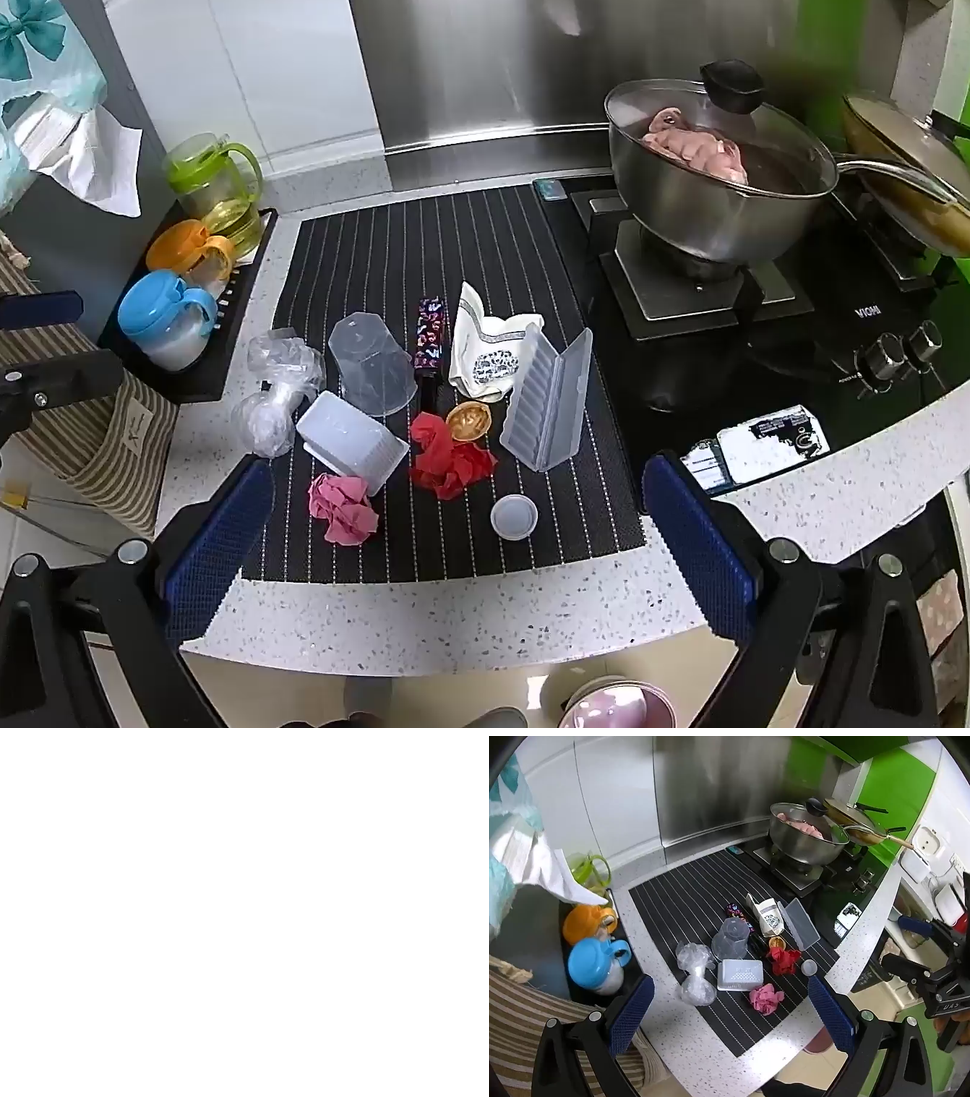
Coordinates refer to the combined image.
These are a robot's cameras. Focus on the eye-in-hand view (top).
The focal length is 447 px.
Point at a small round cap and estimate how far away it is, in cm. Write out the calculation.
Pixel: (514, 516)
Edge pixels: (489, 518), (538, 518)
Apparent size = 538 − 489 = 49 px
Actual size ≈ 3.4 cm
Distance from the camera = focal length × actual size / apparent size = 447 × 3.4 / 49 = 31.0 cm
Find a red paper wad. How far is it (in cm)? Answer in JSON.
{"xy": [453, 455], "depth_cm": 29.6}
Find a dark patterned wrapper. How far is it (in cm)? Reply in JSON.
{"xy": [431, 335], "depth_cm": 37.7}
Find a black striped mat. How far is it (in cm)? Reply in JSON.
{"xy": [384, 255], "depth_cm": 48.7}
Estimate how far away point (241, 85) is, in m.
0.435
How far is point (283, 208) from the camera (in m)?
0.569
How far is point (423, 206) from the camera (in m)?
0.538
